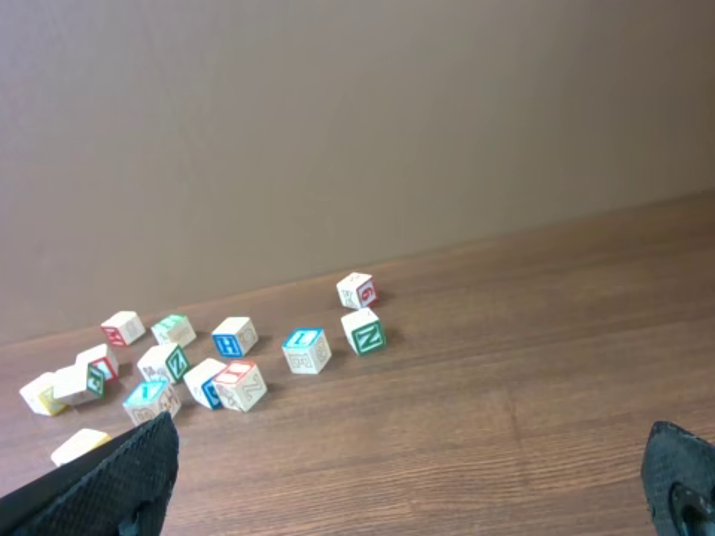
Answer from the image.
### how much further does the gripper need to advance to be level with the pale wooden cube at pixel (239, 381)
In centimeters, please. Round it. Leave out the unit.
26

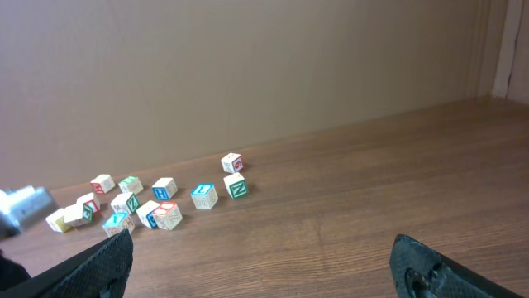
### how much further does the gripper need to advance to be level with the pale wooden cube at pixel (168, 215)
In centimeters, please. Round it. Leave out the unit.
26

